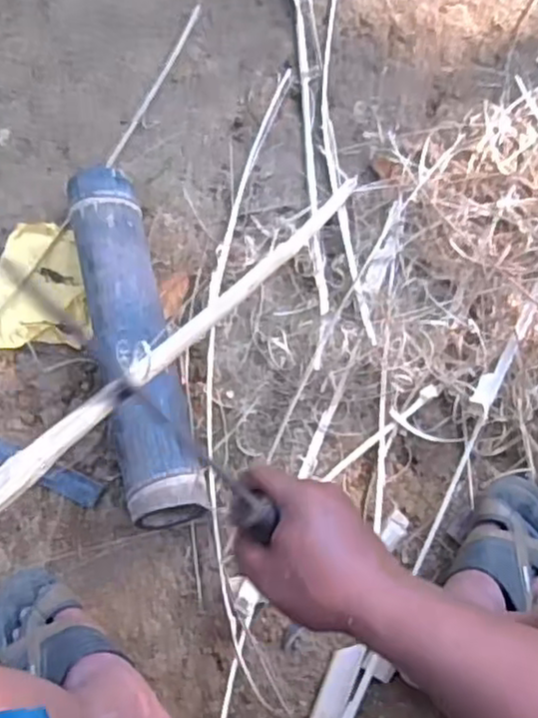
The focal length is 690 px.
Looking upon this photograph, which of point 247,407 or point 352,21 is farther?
point 352,21

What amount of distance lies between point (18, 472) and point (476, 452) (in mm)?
659

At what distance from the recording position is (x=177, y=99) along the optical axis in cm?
113.8

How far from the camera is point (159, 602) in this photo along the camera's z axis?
831mm

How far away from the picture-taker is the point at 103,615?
831 mm

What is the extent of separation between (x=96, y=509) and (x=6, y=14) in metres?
0.847

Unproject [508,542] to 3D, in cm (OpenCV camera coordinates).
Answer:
(27.6, 21.1, 75.7)

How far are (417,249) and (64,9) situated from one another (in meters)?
0.716

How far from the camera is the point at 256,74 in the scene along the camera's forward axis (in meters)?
1.144

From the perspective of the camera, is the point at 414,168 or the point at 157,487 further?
the point at 414,168

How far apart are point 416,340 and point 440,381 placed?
0.065m

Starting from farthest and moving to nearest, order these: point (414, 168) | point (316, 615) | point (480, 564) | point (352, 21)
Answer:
point (352, 21) → point (414, 168) → point (480, 564) → point (316, 615)

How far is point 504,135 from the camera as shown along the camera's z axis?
1038mm

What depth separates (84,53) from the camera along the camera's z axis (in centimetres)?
119.2

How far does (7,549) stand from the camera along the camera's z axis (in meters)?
0.872

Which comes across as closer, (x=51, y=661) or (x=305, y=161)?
(x=51, y=661)

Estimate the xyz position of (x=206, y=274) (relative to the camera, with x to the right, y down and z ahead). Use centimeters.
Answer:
(-8.4, -11.3, 99.3)

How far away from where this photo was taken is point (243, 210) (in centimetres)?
105.1

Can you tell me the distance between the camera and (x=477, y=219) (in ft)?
3.206

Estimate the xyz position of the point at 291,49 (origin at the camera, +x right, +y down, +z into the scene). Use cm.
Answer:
(4.1, -47.6, 115.9)

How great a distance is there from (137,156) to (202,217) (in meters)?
0.149

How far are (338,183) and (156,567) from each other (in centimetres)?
59.3

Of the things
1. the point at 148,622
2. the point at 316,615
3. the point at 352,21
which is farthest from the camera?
the point at 352,21
